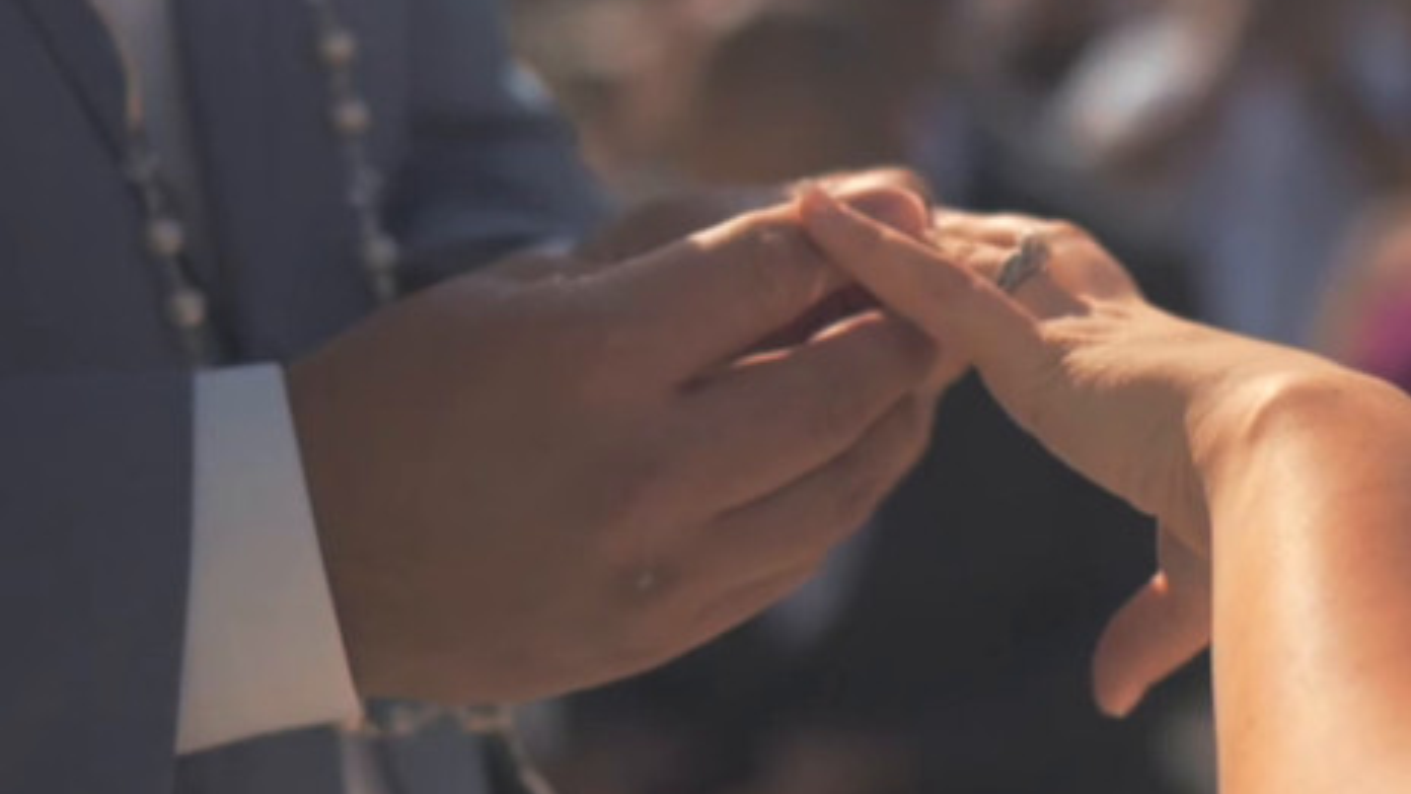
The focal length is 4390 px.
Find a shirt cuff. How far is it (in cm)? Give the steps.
Location: (256, 576)
Endpoints: (241, 369), (266, 731)
Size in the image = sqrt((266 - 241)^2 + (731 - 369)^2) = 363 px
True size ≈ 8.5 cm
Distance = focal length * true size / size in the image = 4390 * 8.5 / 363 = 102.8 cm
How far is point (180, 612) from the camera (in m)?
1.018
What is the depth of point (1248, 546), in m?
0.915
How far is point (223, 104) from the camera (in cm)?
113.2
